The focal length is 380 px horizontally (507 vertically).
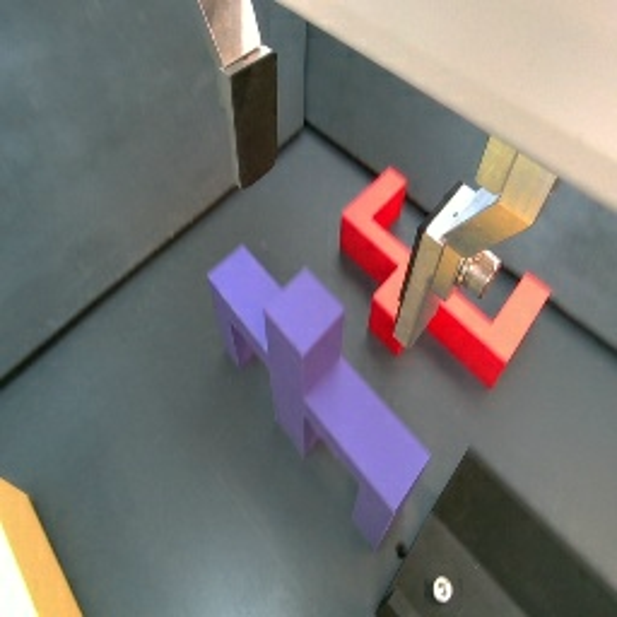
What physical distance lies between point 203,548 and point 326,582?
78 mm

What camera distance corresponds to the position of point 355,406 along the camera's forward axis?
0.205 meters

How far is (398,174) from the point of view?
36.7 centimetres

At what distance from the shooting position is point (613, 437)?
0.263 m

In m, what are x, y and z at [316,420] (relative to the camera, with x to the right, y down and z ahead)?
(0.009, 0.045, 0.207)

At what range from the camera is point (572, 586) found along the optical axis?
0.197m

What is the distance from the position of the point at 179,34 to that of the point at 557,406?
1.275 feet

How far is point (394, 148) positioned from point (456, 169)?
0.209ft

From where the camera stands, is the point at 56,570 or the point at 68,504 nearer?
the point at 56,570

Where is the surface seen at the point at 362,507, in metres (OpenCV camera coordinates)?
(0.035, 0.083, 0.213)

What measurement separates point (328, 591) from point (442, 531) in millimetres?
75

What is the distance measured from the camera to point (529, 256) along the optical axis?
31.0 cm

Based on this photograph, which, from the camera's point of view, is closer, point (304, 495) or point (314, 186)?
point (304, 495)

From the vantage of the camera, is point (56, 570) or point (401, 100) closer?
point (56, 570)

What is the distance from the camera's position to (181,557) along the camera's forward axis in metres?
0.233

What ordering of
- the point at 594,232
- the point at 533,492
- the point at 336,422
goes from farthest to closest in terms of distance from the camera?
the point at 594,232 → the point at 533,492 → the point at 336,422

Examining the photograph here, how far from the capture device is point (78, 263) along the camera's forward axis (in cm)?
30.5

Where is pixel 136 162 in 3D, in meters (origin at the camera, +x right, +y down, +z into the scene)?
(-0.144, -0.097, 0.327)

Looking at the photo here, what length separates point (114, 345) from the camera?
30.3 cm

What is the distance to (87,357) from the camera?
11.75 inches

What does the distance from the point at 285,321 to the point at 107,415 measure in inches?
6.67

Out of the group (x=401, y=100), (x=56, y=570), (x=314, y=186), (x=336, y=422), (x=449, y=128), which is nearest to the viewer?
(x=336, y=422)

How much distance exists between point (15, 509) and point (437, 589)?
245mm
